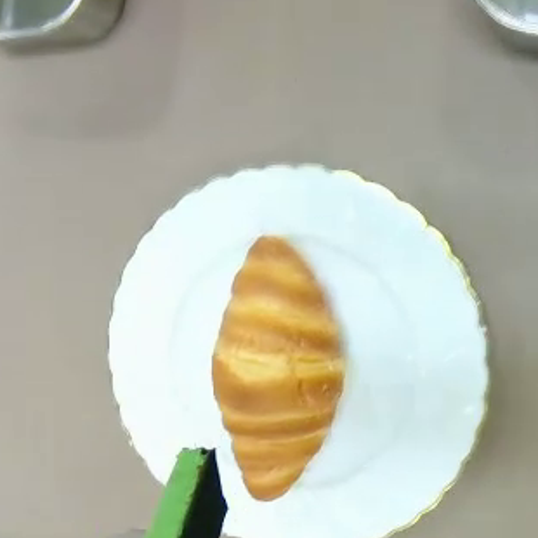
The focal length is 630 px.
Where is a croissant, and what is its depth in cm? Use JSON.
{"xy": [275, 367], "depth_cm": 30.9}
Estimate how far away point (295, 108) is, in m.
0.344
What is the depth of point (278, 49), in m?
0.343
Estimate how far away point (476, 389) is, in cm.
32.1
